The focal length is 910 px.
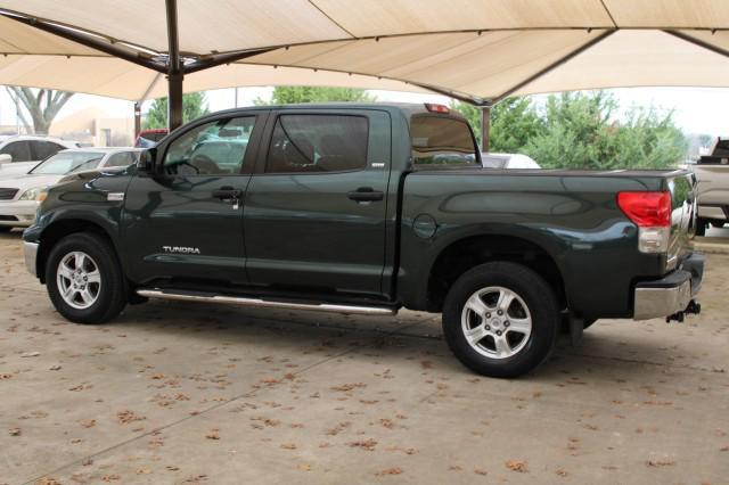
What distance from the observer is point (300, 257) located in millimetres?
7008

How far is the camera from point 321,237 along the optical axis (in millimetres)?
6898

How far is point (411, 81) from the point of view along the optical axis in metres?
23.6

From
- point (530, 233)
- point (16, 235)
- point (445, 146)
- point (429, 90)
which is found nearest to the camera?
point (530, 233)

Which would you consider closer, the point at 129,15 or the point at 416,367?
the point at 416,367

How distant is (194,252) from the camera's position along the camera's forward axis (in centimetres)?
745

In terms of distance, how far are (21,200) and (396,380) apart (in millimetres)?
10835

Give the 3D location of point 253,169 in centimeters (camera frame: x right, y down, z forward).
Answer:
(-89, -59, 730)

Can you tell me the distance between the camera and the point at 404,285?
21.8 ft

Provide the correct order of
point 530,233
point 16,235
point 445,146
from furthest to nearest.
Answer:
point 16,235
point 445,146
point 530,233

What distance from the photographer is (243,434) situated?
503cm

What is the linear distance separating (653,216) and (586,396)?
125cm

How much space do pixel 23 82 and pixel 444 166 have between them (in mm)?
21973

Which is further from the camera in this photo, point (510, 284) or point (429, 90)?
point (429, 90)

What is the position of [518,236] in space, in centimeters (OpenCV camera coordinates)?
(105, -4, 623)

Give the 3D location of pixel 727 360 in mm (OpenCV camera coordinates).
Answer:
(2830, 920, 7129)

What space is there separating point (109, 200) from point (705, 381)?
498cm

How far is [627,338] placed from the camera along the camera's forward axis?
7977 mm

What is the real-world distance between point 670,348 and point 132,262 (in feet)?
14.9

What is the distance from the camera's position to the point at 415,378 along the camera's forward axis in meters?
6.43

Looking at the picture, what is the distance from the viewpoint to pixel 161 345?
7359mm

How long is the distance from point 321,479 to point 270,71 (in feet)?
70.5

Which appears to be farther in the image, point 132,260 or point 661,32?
point 661,32
